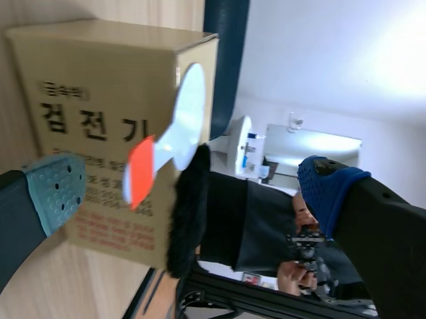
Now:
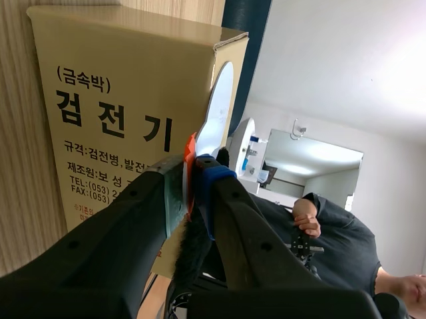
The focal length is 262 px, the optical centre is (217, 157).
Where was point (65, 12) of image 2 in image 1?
[41, 32]
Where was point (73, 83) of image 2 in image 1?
[55, 95]
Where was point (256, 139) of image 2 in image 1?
[254, 136]
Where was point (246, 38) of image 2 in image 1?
[215, 39]
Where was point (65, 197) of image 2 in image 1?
hidden
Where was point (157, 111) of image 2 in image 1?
[132, 114]
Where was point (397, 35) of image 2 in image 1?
[382, 21]
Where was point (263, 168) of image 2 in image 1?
[263, 164]
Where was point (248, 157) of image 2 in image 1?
[247, 154]
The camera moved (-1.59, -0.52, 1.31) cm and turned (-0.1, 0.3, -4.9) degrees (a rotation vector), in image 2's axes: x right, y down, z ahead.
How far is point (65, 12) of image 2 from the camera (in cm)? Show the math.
Match in image 1: (41, 32)
Lens distortion: small
Corrected for the turn = (41, 32) rotated by (0.1, -0.3, 4.9) degrees = (50, 16)
Shift in x = 50 − 65 = -15 px
Pixels from centre = 50 − 217 = -167 px
Depth = (focal length × move right − pixels from centre × move ahead) ÷ shift = (262 × (-1.59) − (-167) × 1.31) ÷ (-15) = (-416.58 − (-218.77)) ÷ (-15) = -197.81 ÷ (-15) = 13.2 cm
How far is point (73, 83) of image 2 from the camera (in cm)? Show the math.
Match in image 1: (55, 95)
Lens distortion: small
Corrected for the turn = (55, 95) rotated by (0.1, -0.3, 4.9) degrees = (59, 81)
Shift in x = 59 − 73 = -14 px
Pixels from centre = 59 − 217 = -158 px
Depth = (focal length × move right − pixels from centre × move ahead) ÷ shift = (262 × (-1.59) − (-158) × 1.31) ÷ (-14) = (-416.58 − (-206.98)) ÷ (-14) = -209.6 ÷ (-14) = 15.0 cm
